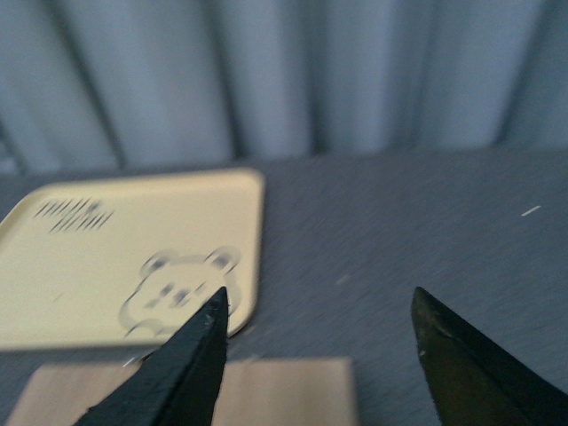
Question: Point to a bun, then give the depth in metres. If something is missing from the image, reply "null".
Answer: null

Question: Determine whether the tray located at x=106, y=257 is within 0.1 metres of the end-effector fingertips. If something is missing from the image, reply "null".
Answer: No.

